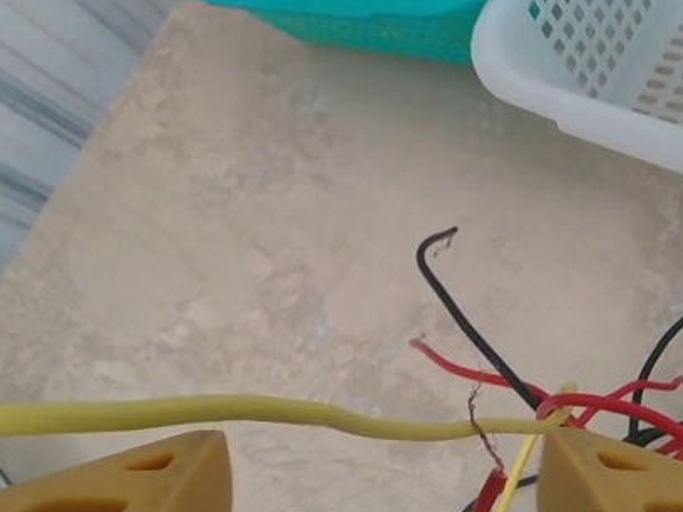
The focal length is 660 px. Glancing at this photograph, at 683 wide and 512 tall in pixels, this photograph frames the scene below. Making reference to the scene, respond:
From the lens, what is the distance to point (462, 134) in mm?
408

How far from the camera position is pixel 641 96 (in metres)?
0.349

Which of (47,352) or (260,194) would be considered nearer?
(260,194)

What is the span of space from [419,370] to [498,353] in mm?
46

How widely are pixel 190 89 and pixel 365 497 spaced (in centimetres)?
36.8

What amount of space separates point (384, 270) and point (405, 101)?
12.0cm

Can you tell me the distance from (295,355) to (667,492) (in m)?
0.352

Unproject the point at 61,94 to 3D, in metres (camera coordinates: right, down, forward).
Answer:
(-0.273, -0.158, 0.650)

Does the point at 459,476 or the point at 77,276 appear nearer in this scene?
the point at 459,476

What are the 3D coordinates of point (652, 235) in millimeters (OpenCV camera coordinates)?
(160, -11, 329)

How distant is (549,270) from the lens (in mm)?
351

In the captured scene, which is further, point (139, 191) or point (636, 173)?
point (139, 191)

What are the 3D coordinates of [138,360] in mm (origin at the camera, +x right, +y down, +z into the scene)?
(-144, 74, 483)

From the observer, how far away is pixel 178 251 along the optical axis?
50.1cm

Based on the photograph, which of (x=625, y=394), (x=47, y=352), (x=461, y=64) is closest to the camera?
(x=625, y=394)

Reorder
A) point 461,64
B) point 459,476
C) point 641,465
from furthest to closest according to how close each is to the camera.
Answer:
point 461,64 > point 459,476 > point 641,465

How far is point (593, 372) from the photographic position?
322 millimetres

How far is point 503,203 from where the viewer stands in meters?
0.378

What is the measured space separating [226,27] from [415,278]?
312mm

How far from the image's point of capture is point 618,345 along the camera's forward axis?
0.320 m

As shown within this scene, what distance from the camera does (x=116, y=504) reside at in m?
0.075

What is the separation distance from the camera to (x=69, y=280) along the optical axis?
55.5cm

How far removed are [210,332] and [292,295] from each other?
68 millimetres
